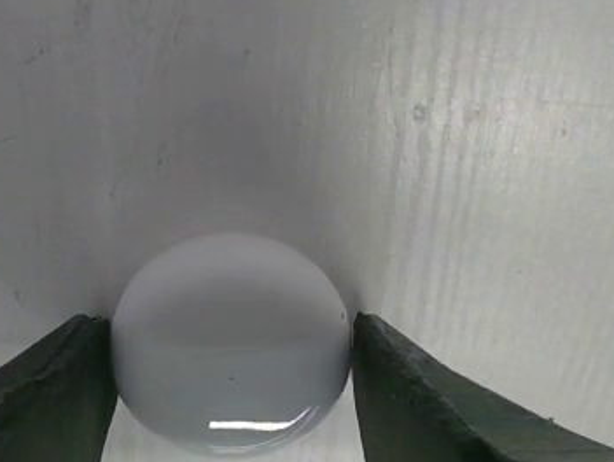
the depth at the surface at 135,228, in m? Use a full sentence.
The surface at 135,228 appears at a camera distance of 0.138 m.
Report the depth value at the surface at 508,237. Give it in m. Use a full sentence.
From the lens, the surface at 508,237 is about 0.149 m away.
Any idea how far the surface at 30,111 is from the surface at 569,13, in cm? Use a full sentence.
Taking depth into account, the surface at 30,111 and the surface at 569,13 are 10.3 cm apart.
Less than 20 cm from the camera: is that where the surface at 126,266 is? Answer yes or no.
yes
